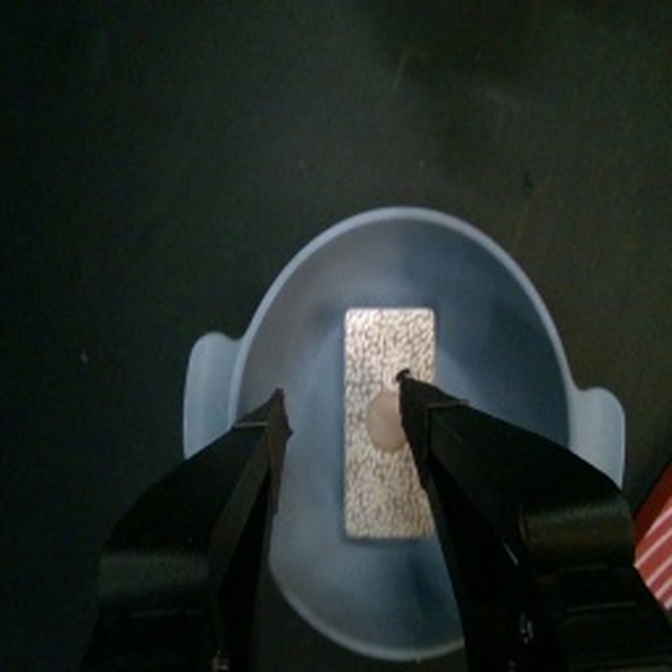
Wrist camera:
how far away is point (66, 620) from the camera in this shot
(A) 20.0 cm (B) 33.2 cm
A
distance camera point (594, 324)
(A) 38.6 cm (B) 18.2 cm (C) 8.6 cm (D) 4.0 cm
B
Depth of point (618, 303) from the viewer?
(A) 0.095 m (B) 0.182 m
B
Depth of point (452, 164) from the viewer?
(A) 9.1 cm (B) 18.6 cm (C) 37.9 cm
B
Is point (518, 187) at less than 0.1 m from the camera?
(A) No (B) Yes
A
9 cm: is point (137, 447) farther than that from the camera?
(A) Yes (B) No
A
